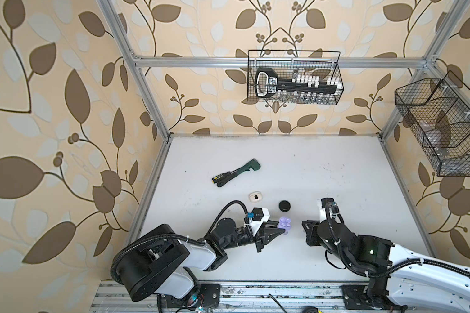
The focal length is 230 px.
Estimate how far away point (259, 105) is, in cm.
112.5
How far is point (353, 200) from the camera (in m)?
0.98
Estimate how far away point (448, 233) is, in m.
0.84
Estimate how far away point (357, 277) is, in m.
0.80
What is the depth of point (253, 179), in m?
1.06
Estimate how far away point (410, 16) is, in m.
0.82
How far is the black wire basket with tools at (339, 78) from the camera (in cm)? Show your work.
Edges: (338, 104), (340, 51)
True size ≈ 19.9 cm
Size in the image = √((340 − 338)² + (104 − 51)²) = 53 px
Depth = focal length × true size ÷ size in the image = 230 × 19.9 ÷ 53 = 86.4 cm
